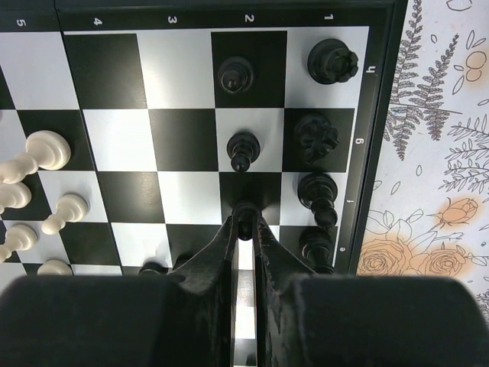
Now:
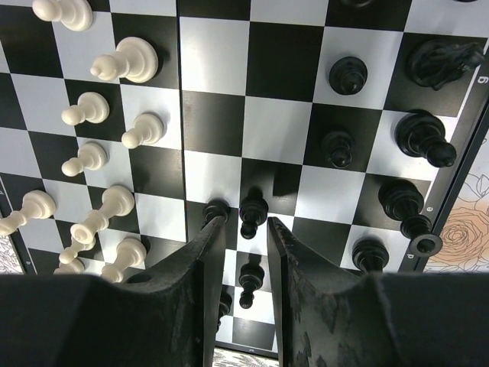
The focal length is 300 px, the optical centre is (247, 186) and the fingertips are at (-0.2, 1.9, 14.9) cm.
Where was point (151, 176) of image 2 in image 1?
[84, 247]
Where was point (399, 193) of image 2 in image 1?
[312, 240]
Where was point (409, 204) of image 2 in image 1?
[320, 251]
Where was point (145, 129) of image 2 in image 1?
[66, 211]
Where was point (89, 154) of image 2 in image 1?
[16, 238]
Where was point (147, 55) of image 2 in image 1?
[56, 147]
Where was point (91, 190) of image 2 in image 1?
[26, 267]
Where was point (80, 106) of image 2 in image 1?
out of view
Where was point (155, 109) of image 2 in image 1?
[76, 189]
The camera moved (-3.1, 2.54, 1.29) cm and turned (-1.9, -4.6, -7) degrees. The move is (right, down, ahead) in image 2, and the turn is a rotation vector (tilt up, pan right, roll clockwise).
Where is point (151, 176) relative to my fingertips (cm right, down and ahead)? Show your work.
Same point in image 1: (84, 247)
Lens distortion: small
Corrected for the turn = (84, 247) rotated by (1.9, 4.6, 7) degrees = (109, 217)
Disparity in x = 109 - 151 = -42 px
Pixels from centre = 109 - 247 = -138 px
Depth = (focal length · move right - pixels from centre · move ahead) / disparity = (300 · (-3.1) - (-138) · 1.29) / (-42) = (-930 - (-178.02)) / (-42) = -751.98 / (-42) = 17.9 cm
Right of the camera = (x - centre x) · depth / focal length = (151 - 247) · 17.9 / 300 = -5.7 cm
Down from the camera = (y - centre y) · depth / focal length = (176 - 186) · 17.9 / 300 = -0.6 cm
From the fingertips = (right, down, depth) - fingertips = (-5.7, -0.6, 17.9) - (-0.2, 1.9, 14.9) = (-5.5, -2.5, 3.0) cm
Between the fingers? no
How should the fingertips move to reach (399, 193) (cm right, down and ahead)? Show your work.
Same point in image 1: (312, 240)
Lens distortion: small
Corrected for the turn = (312, 240) rotated by (1.9, 4.6, 7) degrees = (331, 240)
Disparity in x = 331 - 399 = -68 px
Pixels from centre = 331 - 247 = 84 px
Depth = (focal length · move right - pixels from centre · move ahead) / disparity = (300 · (-3.1) - 84 · 1.29) / (-68) = (-930 - 108.36) / (-68) = -1038.36 / (-68) = 15.3 cm
Right of the camera = (x - centre x) · depth / focal length = (399 - 247) · 15.3 / 300 = 7.8 cm
Down from the camera = (y - centre y) · depth / focal length = (193 - 186) · 15.3 / 300 = 0.4 cm
From the fingertips = (right, down, depth) - fingertips = (7.8, 0.4, 15.3) - (-0.2, 1.9, 14.9) = (8.0, -1.5, 0.4) cm
Between the fingers? no
